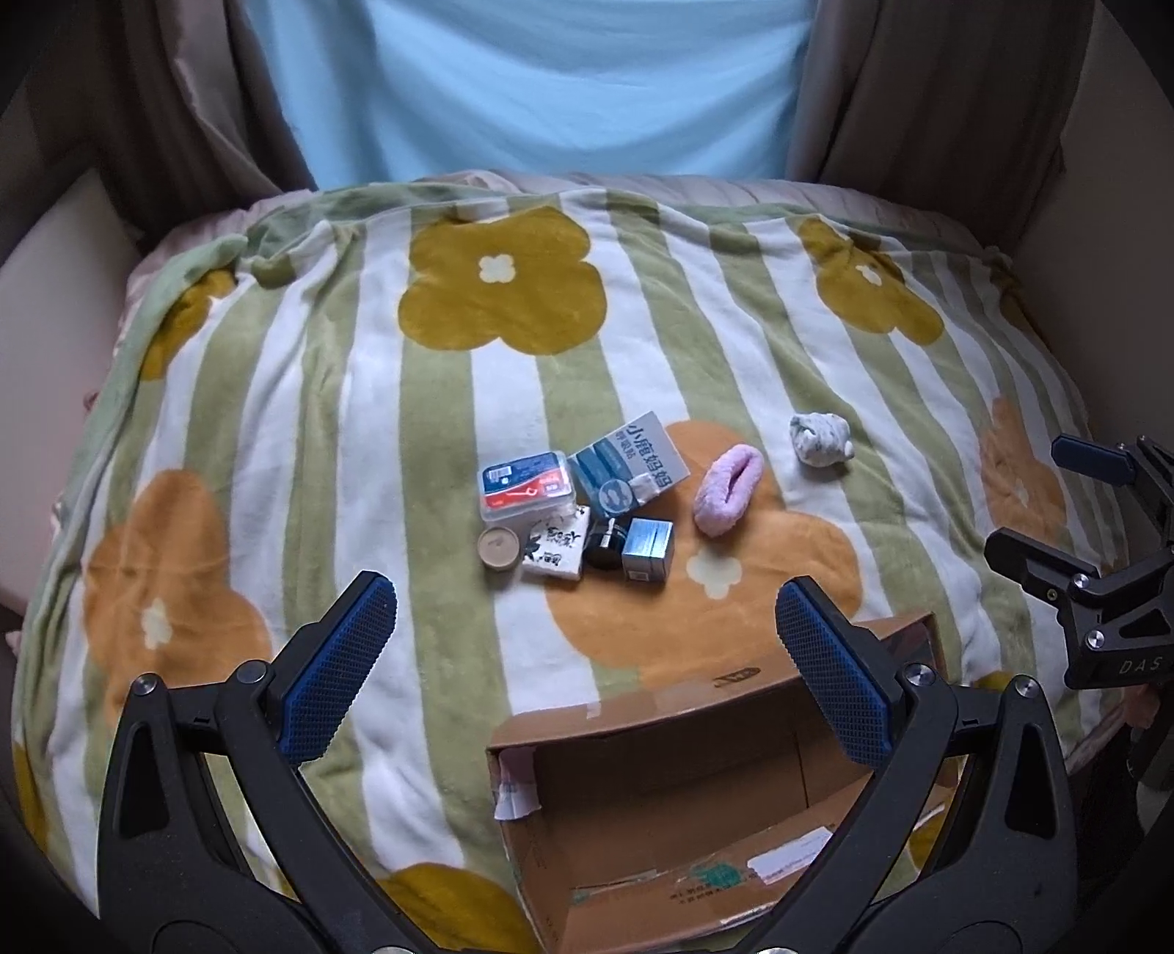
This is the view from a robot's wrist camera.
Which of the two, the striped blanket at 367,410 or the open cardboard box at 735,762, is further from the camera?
Looks like the striped blanket.
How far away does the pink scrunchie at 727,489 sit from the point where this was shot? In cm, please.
Maybe 37.2 centimeters.
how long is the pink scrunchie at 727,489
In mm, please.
Roughly 88 millimeters.
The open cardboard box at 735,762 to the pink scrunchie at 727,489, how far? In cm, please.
Roughly 23.1 centimeters.
